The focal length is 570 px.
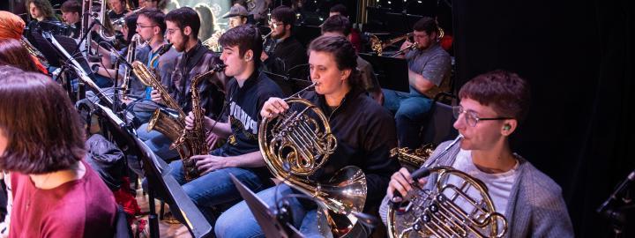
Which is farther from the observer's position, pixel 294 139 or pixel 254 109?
pixel 254 109

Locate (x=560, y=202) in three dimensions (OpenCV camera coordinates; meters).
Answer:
(0.87, 0.30, 2.04)

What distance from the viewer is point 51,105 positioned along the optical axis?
1894mm

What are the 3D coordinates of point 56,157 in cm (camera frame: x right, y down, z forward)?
(-86, 13, 187)

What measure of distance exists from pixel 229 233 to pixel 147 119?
7.78 ft

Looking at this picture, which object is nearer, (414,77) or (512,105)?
(512,105)

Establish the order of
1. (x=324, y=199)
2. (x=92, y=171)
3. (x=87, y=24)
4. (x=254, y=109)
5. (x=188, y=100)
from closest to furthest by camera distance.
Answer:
1. (x=92, y=171)
2. (x=324, y=199)
3. (x=254, y=109)
4. (x=188, y=100)
5. (x=87, y=24)

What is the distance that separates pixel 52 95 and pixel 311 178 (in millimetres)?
1277

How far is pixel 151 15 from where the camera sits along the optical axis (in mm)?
5367

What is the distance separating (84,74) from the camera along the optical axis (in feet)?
12.7

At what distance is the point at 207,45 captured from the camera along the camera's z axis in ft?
23.7

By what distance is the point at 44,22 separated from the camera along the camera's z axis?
703 centimetres

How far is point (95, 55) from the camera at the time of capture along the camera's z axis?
5.77 meters

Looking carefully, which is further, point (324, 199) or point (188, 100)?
point (188, 100)

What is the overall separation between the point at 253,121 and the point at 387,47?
4.25 meters

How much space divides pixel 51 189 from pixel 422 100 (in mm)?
3855

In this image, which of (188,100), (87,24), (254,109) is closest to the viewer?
(254,109)

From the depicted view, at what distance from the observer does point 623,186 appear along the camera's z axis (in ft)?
6.49

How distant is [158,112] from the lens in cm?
404

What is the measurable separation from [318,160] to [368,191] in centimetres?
30

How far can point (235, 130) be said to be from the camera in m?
3.58

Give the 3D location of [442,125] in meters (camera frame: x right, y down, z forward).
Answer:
(0.86, 0.05, 3.92)

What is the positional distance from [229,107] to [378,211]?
4.80 feet
